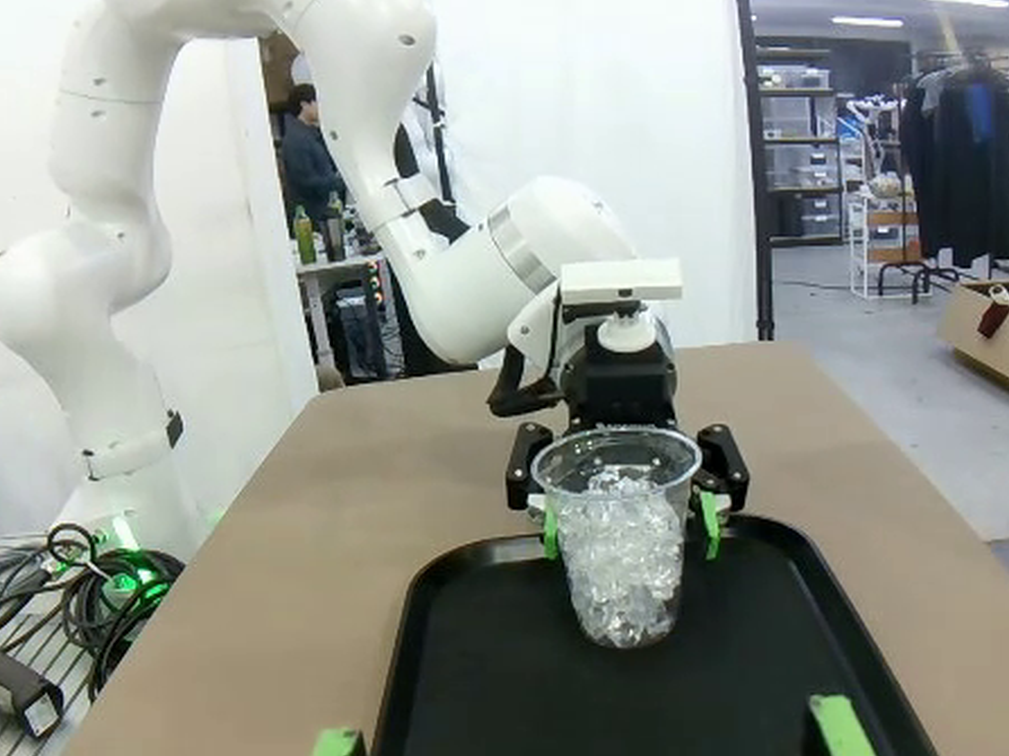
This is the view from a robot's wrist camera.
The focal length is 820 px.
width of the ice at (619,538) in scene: 60 mm
